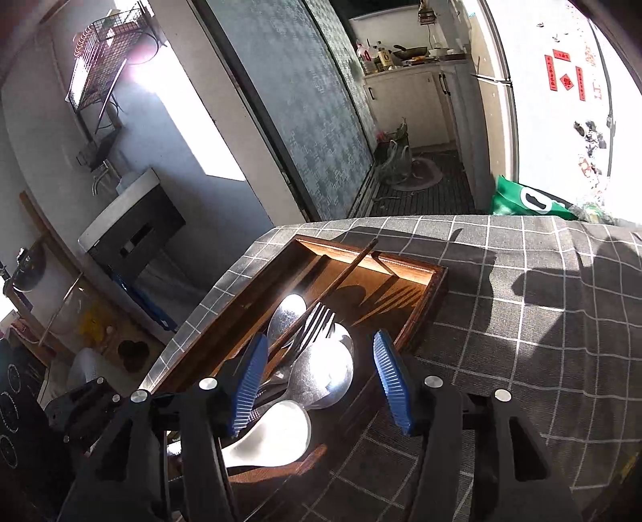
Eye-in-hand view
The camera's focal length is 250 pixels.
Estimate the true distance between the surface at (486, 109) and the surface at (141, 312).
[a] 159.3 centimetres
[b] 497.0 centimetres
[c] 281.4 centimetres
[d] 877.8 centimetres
a

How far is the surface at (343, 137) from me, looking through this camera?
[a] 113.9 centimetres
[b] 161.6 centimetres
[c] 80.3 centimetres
a

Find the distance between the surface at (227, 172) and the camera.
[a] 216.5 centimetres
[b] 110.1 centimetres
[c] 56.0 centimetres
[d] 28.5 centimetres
c

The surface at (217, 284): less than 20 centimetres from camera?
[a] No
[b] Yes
a

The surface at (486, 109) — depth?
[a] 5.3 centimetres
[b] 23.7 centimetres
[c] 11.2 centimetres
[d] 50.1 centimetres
d

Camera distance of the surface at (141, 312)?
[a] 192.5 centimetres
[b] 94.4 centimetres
b

